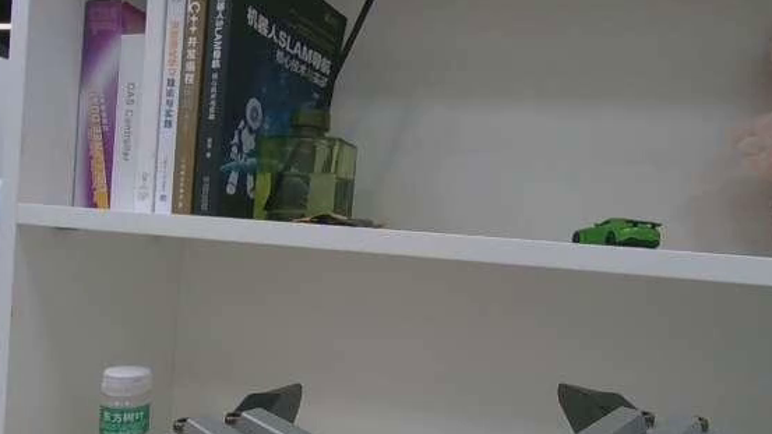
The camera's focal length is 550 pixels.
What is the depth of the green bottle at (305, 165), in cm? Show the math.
Actual size ~ 9.5 cm
Edge pixels: (257, 165), (355, 165)
Size in pixels = 355 - 257 = 98 px
Distance from the camera = focal length * actual size / size in pixels = 550 * 9.5 / 98 = 53.3 cm
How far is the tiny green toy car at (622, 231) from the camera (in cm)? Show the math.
Actual size ~ 6.2 cm
Edge pixels: (580, 229), (659, 234)
Size in pixels = sqrt((659 - 580)**2 + (234 - 229)**2) = 79 px
Distance from the camera = focal length * actual size / size in pixels = 550 * 6.2 / 79 = 43.2 cm
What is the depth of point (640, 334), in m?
0.58
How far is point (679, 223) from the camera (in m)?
0.56
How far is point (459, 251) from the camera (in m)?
0.39
